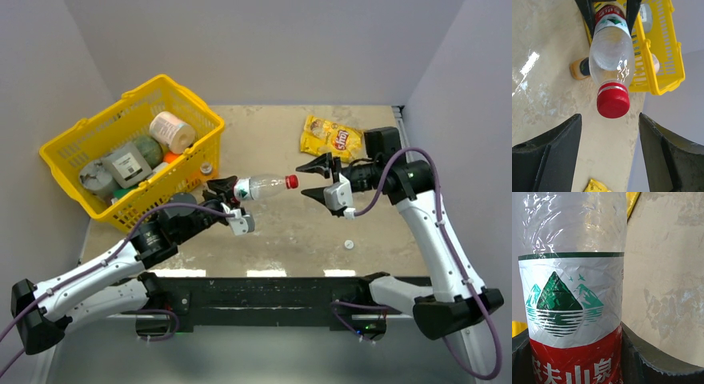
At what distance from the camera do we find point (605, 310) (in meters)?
0.09

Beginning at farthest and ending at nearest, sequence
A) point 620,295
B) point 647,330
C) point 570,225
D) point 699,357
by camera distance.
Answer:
point 647,330
point 699,357
point 620,295
point 570,225

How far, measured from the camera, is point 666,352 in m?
0.37

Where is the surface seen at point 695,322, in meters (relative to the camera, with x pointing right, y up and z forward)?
(0.147, -0.059, 0.345)

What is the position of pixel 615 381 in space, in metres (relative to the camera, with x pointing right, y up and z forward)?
(0.004, -0.047, 0.099)

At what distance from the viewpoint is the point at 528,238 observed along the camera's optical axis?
0.271 ft

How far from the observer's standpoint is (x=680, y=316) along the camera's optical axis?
366mm

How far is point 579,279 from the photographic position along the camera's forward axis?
8.1 cm

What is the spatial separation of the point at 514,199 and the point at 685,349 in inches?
24.63

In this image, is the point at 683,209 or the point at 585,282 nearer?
the point at 585,282

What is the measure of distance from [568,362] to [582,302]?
27mm

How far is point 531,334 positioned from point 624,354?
0.05 meters

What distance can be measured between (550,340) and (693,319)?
1.037 ft

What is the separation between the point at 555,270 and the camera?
0.260 ft

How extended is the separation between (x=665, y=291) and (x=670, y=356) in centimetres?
33.4

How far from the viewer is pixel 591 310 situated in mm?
85

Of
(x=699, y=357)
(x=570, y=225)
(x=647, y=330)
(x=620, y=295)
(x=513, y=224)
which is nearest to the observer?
(x=570, y=225)

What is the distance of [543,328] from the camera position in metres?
0.08

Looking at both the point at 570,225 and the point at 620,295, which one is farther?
the point at 620,295

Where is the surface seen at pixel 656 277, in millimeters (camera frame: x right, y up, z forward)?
(102, 22, 428)

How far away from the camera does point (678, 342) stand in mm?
356

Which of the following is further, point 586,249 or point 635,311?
point 635,311

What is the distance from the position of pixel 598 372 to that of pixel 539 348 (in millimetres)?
29
